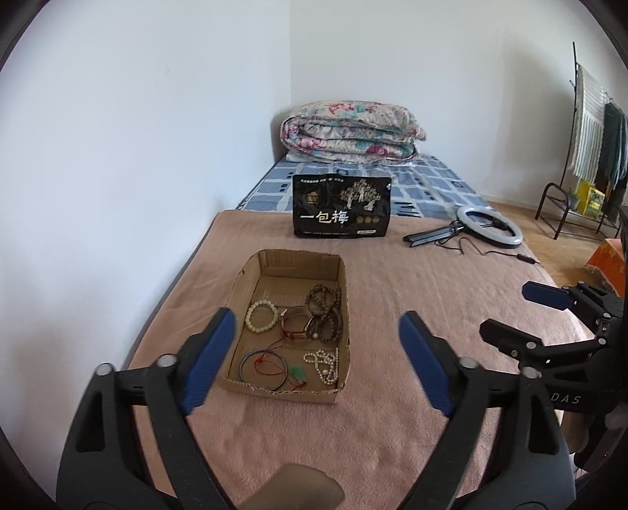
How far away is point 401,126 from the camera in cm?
101.3

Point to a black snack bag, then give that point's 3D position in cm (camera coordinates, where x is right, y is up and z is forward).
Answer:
[341,206], at (6.2, 9.7, 55.8)

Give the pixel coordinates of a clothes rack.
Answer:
[589, 156]

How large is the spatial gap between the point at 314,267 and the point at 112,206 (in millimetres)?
383

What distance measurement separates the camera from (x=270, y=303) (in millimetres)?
404

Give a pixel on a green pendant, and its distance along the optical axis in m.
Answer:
(298,373), 0.302 m

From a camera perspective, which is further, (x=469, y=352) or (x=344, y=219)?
(x=344, y=219)

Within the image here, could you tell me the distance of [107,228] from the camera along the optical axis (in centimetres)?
27.9

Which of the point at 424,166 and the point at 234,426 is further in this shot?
the point at 424,166

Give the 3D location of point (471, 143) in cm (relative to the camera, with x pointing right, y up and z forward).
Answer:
(117.4, 78.1, 141.8)

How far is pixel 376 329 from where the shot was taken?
1.222 feet

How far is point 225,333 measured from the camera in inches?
4.05

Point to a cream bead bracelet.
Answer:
[261,316]

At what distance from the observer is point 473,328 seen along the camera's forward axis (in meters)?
0.35

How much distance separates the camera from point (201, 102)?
49.0 cm

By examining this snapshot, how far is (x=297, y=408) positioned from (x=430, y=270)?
0.39 m

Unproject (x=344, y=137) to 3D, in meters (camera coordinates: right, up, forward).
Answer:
(0.147, 0.551, 1.113)

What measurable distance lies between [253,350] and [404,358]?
0.23 m

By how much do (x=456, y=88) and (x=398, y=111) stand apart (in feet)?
2.50

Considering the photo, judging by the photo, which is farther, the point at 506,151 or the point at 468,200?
the point at 506,151

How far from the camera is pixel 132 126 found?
29.0cm

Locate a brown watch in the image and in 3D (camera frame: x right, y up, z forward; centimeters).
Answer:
[296,323], at (-3.0, -12.2, 38.0)

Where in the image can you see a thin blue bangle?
(261, 370)
